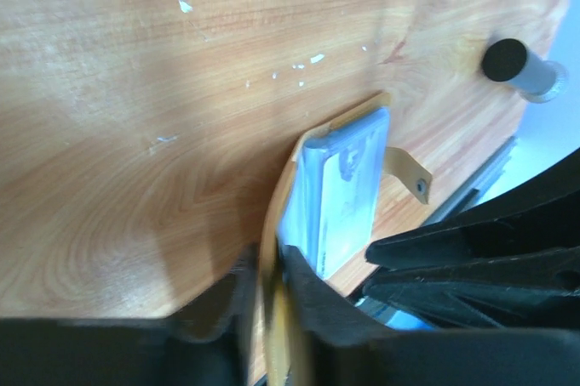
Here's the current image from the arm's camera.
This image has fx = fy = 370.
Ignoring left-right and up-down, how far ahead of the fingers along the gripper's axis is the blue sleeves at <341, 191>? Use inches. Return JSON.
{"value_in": 2.0}

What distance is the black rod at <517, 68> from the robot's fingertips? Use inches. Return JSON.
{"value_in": 11.8}

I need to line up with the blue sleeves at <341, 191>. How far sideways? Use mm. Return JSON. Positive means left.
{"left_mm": -37}

